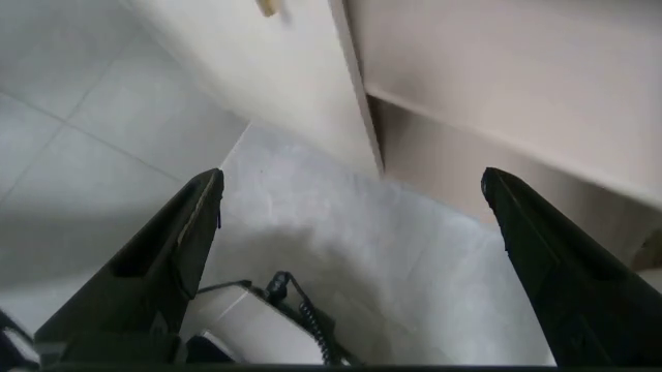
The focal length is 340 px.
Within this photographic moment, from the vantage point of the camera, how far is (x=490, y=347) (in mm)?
595

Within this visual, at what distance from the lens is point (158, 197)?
756 mm

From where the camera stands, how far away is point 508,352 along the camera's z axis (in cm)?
58.4

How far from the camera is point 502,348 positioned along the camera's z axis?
0.59 metres
